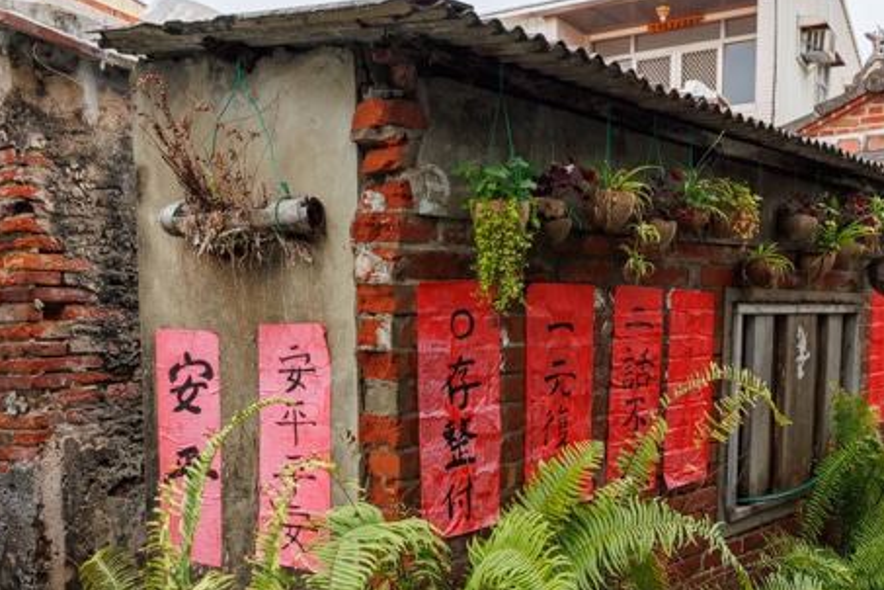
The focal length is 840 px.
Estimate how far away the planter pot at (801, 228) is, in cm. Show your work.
Opposite edges: (779, 227), (819, 227)
True size ≈ 23.0 cm
Size in pixels = 819 - 779 = 40 px
Depth = focal length · true size / size in pixels = 840 · 23.0 / 40 = 483.0 cm
